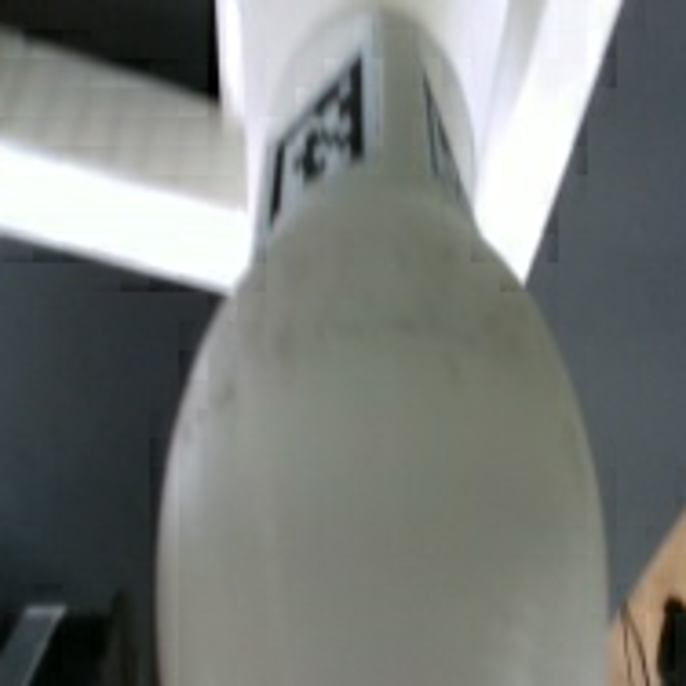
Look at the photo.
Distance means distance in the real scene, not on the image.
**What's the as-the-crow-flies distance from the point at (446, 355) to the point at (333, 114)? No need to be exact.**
4 cm

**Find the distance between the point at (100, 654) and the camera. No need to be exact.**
8 cm

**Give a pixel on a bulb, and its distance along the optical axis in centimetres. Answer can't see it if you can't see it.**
(366, 417), 6 cm

